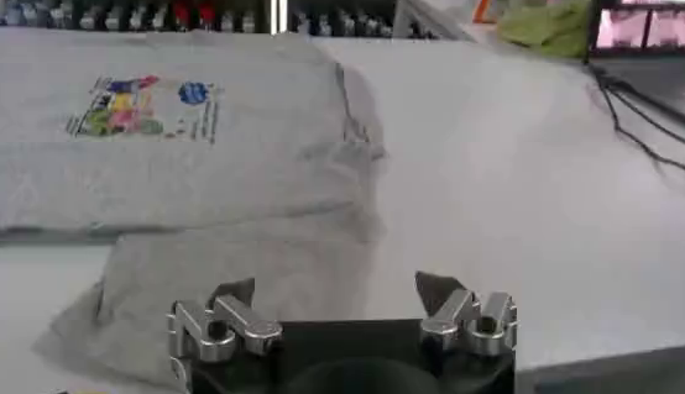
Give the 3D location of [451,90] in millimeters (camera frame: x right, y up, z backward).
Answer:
(151, 147, -573)

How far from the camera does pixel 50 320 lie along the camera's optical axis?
0.789 ft

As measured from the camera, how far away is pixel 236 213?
0.329m

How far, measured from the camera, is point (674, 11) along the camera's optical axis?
0.722 m

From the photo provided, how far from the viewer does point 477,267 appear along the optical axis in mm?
315

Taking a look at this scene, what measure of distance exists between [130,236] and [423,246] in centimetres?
22.4

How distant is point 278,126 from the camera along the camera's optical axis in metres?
0.445

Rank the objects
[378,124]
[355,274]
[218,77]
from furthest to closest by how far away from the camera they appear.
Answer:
[218,77] > [378,124] > [355,274]

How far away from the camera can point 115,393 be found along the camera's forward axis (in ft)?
0.698

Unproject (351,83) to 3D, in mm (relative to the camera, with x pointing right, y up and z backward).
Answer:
(12, 153, -554)

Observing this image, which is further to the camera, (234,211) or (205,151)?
(205,151)

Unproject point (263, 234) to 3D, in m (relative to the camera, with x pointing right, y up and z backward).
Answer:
(-0.060, -0.028, -0.312)

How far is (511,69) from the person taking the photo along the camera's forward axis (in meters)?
0.664

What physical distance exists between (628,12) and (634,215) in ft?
1.611

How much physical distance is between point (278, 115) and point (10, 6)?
142.6 centimetres

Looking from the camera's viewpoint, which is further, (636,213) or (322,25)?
(322,25)

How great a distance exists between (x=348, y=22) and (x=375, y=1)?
23.0 cm

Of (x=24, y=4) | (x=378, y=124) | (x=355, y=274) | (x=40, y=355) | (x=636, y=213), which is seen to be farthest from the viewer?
(x=24, y=4)

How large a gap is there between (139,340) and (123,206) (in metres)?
0.128

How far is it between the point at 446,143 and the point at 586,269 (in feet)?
0.627

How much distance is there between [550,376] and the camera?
0.851ft

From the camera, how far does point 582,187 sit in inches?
16.47

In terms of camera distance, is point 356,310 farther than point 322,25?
No
